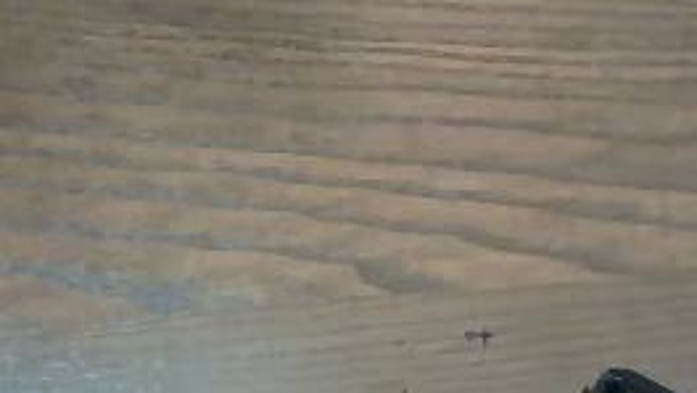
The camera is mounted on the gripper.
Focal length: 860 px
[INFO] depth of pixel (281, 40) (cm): 31.6
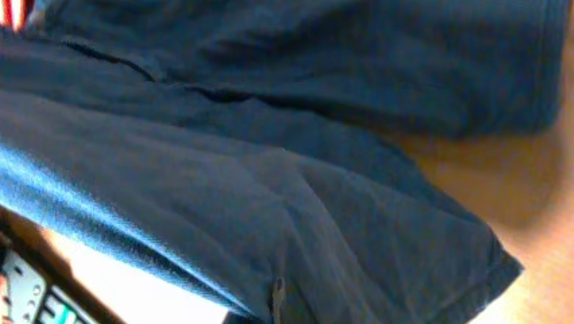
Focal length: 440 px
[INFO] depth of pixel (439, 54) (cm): 33.6
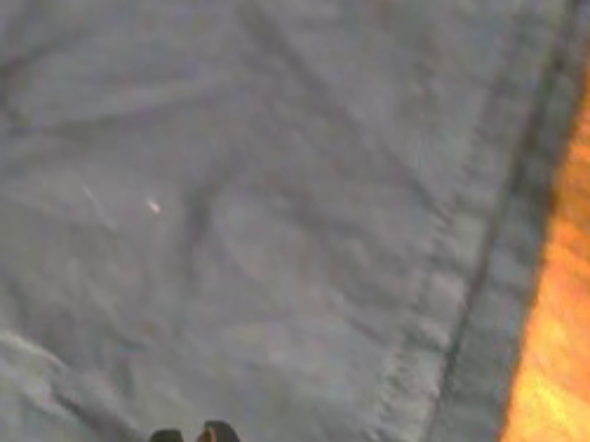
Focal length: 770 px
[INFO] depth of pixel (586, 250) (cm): 20.6
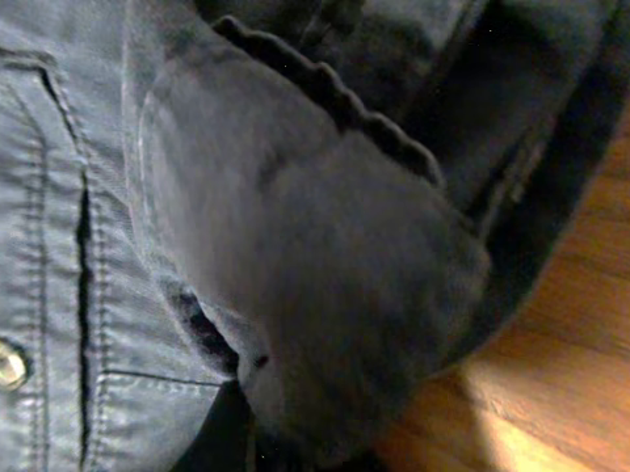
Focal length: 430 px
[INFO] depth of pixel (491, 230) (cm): 9.3
